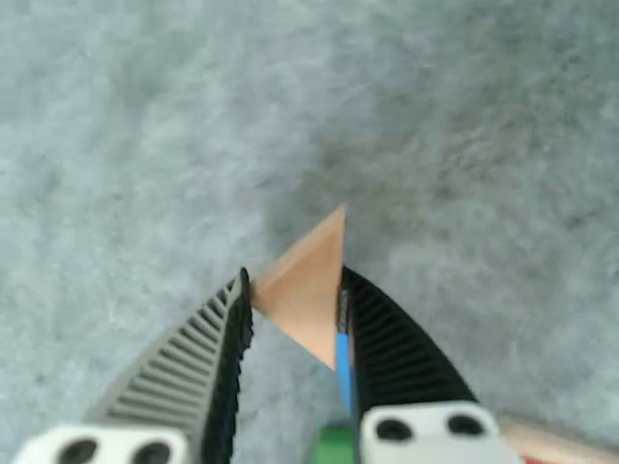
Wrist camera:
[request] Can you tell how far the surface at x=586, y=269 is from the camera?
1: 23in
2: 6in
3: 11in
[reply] 2
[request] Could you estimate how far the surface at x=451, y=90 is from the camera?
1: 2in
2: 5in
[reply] 2
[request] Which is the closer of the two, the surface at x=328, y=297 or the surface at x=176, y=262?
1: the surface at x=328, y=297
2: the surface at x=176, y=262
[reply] 1
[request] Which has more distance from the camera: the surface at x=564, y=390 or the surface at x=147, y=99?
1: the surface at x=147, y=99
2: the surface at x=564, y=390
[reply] 2
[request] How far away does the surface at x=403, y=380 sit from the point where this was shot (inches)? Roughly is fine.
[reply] 3in
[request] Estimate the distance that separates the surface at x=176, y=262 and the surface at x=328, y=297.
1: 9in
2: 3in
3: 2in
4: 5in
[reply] 3
